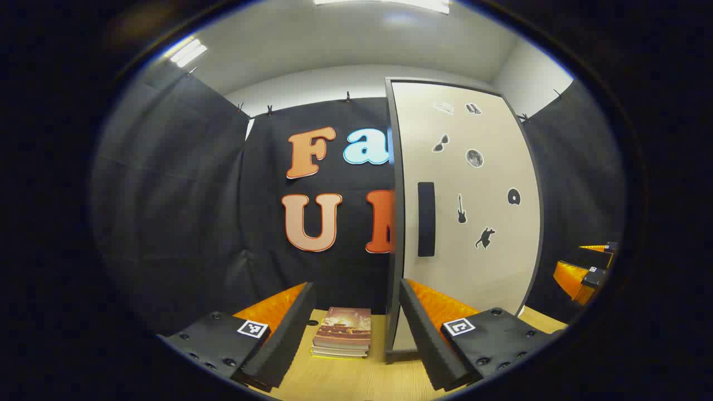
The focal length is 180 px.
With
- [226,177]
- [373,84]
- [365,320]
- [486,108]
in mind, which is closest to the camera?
[486,108]

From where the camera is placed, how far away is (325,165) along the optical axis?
0.862 m

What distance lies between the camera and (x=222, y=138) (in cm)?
74.6

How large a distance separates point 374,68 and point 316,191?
1829 mm

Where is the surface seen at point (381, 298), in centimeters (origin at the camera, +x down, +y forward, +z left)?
(51.9, 71.7, -12.4)

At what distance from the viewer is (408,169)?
328 millimetres

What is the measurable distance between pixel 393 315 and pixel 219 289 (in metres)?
0.856

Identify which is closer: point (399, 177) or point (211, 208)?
point (399, 177)

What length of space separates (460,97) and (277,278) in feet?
3.910

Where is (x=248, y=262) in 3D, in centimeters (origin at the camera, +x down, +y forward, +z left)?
(37.7, 79.0, 58.4)

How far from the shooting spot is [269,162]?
0.908 metres

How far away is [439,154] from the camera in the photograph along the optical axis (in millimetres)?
327

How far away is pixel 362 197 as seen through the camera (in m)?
0.793

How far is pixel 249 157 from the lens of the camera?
903 millimetres

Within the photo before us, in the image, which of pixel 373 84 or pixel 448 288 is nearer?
pixel 448 288

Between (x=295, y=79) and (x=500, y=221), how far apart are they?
234.2 cm

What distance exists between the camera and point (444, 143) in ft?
1.078
